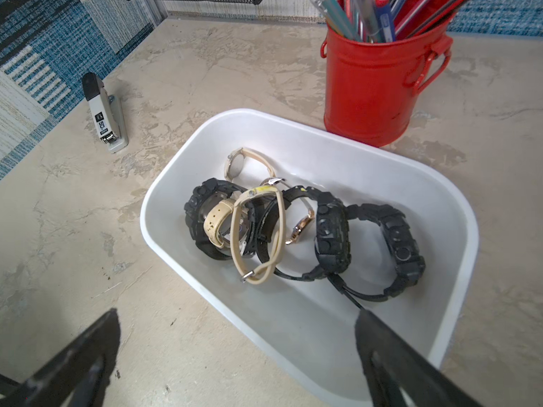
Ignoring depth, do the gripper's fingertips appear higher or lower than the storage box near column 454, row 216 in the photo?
lower
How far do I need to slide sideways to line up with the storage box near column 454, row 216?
right: 14.7 cm
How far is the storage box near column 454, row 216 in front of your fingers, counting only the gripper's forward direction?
about 7.8 cm
